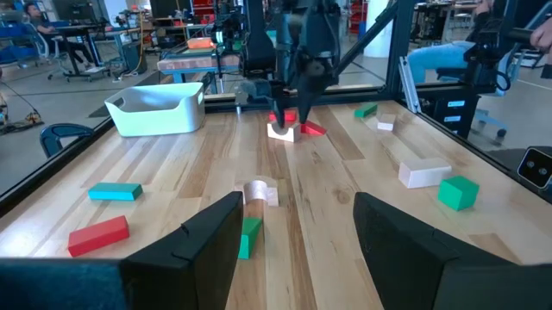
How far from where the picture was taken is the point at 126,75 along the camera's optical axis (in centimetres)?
441.6

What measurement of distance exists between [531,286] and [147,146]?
61.5 cm

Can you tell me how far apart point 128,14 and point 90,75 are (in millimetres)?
1450

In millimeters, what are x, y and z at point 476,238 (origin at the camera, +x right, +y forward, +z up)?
(221, 308, -90)

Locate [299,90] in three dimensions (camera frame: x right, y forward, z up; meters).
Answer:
(0.036, 0.472, 0.113)

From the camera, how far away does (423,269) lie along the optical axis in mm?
66

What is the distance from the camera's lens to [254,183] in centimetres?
38.4

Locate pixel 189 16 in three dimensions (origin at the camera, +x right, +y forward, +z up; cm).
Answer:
(-127.9, 399.5, 203.0)

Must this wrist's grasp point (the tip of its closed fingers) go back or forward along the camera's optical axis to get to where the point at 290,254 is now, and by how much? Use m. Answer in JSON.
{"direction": "forward", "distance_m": 0.194}

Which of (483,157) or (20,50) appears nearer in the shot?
(483,157)

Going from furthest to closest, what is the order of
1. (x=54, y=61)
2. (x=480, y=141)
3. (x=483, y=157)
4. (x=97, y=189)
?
(x=54, y=61) → (x=480, y=141) → (x=483, y=157) → (x=97, y=189)

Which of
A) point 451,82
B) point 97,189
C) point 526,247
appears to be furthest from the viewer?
point 451,82

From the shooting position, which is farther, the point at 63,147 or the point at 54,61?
the point at 54,61

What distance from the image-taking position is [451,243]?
0.067 m

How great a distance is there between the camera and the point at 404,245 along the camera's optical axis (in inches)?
2.89

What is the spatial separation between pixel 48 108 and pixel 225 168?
13.942 feet

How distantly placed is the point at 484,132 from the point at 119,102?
2533 mm

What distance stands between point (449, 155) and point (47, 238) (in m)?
0.604

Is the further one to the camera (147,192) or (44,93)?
(44,93)

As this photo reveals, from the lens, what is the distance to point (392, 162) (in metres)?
0.465

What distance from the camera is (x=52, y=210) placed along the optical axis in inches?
15.57

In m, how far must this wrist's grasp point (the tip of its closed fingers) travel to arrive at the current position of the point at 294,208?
0.267

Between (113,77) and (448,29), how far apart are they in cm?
517.1

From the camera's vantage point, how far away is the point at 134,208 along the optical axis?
1.281ft

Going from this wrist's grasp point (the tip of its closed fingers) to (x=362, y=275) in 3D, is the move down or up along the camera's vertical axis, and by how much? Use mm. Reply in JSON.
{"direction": "down", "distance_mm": 98}

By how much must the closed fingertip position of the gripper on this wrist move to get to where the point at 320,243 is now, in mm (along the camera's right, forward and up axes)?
(38, 206, -78)

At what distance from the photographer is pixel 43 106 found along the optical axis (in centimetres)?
359.6
